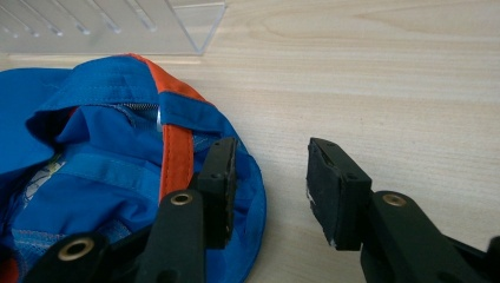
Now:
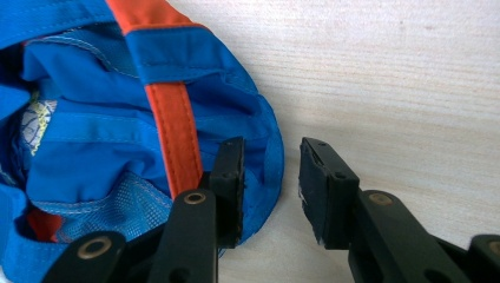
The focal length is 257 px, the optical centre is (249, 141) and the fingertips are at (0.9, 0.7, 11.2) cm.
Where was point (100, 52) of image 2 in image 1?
[132, 117]
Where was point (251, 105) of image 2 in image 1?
[242, 170]
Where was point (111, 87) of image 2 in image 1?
[131, 141]
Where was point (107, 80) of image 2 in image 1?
[131, 134]
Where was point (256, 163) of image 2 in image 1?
[240, 219]
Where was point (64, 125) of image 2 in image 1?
[80, 162]
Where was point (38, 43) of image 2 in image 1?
[88, 105]
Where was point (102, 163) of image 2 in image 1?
[98, 202]
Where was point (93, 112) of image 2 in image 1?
[110, 156]
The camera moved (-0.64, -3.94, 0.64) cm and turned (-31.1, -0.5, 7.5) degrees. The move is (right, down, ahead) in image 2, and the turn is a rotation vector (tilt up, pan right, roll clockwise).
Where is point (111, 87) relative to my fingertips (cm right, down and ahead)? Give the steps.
Match in image 1: (131, 141)
Lens distortion: small
With the camera's turn undone = (131, 141) rotated by (31.1, 0.5, -7.5) degrees = (108, 6)
Shift in y = 6 - 87 = -81 px
Pixels from centre = 6 - 141 = -135 px
Depth = (focal length · move down - pixels from centre · move ahead) / shift = (257 · (-3.94) - (-135) · 0.64) / (-81) = (-1012.58 - (-86.4)) / (-81) = -926.18 / (-81) = 11.4 cm
Right of the camera = (x - centre x) · depth / focal length = (111 - 249) · 11.4 / 257 = -6.1 cm
Down from the camera = (y - centre y) · depth / focal length = (87 - 141) · 11.4 / 257 = -2.4 cm
From the fingertips = (right, down, depth) - fingertips = (-6.1, -2.4, 11.4) - (0.9, 0.7, 11.2) = (-7.0, -3.1, 0.2) cm
Between the fingers? no
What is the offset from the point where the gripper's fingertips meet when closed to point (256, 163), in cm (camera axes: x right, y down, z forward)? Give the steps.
Match in image 1: (240, 219)
Lens distortion: small
With the camera's turn undone = (240, 219) rotated by (31.1, 0.5, -7.5) degrees = (243, 77)
Shift in y = 77 - 163 = -86 px
Pixels from centre = 77 - 141 = -64 px
Depth = (focal length · move down - pixels from centre · move ahead) / shift = (257 · (-3.94) - (-64) · 0.64) / (-86) = (-1012.58 - (-40.96)) / (-86) = -971.62 / (-86) = 11.3 cm
Right of the camera = (x - centre x) · depth / focal length = (256 - 249) · 11.3 / 257 = 0.3 cm
Down from the camera = (y - centre y) · depth / focal length = (163 - 141) · 11.3 / 257 = 1.0 cm
From the fingertips = (right, down, depth) - fingertips = (0.3, 1.0, 11.3) - (0.9, 0.7, 11.2) = (-0.6, 0.3, 0.1) cm
Between the fingers? yes
